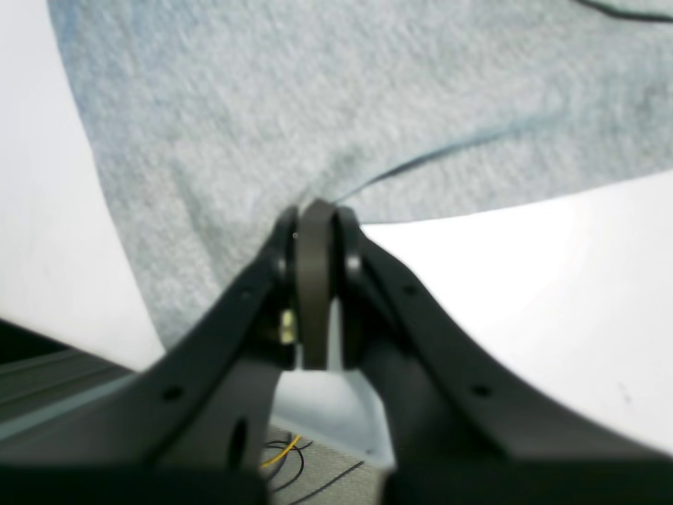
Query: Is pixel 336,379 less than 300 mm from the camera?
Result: Yep
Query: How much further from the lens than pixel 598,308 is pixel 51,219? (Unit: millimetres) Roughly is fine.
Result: Around 21 mm
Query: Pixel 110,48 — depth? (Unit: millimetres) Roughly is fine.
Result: Around 145 mm
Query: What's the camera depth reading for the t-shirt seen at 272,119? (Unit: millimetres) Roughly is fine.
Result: Around 141 mm
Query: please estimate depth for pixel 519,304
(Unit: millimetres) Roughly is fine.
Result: Around 123 mm
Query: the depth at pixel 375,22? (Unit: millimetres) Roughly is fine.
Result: Around 139 mm
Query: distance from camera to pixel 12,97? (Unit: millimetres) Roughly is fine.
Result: Around 146 mm
